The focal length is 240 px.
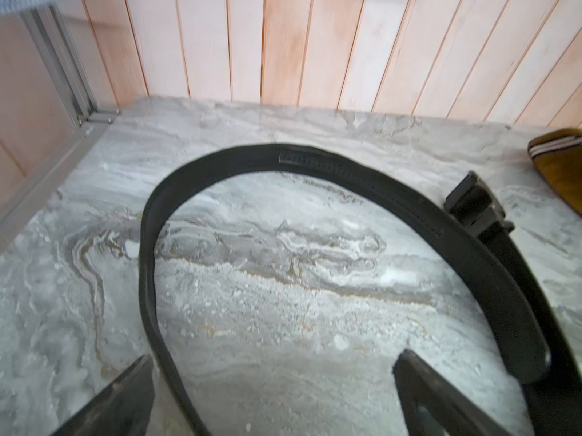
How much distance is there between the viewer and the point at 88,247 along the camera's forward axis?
7.49 inches

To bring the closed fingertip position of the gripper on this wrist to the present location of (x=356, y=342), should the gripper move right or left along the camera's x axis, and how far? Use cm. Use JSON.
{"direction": "right", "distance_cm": 5.1}

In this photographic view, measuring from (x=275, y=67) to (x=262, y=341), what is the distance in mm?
359

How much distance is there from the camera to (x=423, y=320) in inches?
7.51

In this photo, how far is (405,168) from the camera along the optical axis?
325mm

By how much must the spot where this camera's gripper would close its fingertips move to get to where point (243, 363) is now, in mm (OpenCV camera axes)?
(-25, 35, 59)

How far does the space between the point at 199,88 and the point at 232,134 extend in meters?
0.111

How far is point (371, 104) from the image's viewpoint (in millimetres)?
429

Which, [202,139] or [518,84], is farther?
[518,84]

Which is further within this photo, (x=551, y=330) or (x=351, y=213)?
(x=351, y=213)

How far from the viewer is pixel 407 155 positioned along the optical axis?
0.347 m

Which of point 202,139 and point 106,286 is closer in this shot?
point 106,286

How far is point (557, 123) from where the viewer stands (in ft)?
1.628

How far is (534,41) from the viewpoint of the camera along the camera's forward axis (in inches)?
15.96

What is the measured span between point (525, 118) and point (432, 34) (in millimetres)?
262

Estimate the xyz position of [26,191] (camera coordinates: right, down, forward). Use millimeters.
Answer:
(-258, -24, 222)

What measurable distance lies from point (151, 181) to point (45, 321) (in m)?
0.143

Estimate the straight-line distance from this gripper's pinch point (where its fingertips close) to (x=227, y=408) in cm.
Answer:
7.4

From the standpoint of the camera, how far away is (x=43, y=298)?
0.525ft

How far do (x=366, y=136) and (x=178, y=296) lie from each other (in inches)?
12.63

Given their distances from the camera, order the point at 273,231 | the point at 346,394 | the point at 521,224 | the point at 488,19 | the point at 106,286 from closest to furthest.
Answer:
the point at 346,394
the point at 106,286
the point at 273,231
the point at 521,224
the point at 488,19

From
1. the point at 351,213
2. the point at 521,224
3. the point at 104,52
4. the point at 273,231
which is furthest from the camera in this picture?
the point at 104,52

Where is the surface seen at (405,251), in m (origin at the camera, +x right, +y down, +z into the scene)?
(0.105, 0.030, 0.233)

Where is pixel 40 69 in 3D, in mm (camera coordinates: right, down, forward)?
(-339, -188, 313)

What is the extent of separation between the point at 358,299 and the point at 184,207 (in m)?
0.175

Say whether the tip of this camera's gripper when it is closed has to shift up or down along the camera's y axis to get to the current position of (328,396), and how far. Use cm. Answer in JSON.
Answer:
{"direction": "down", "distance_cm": 5.0}

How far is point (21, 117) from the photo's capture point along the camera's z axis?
0.289m
